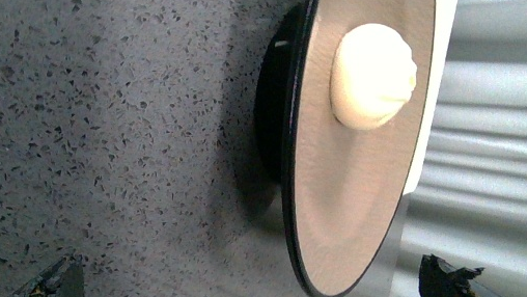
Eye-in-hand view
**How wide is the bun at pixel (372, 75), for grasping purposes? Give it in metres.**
0.046 m

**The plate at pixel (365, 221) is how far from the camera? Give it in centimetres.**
28.8 cm

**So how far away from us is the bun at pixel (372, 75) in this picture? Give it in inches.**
8.4 in

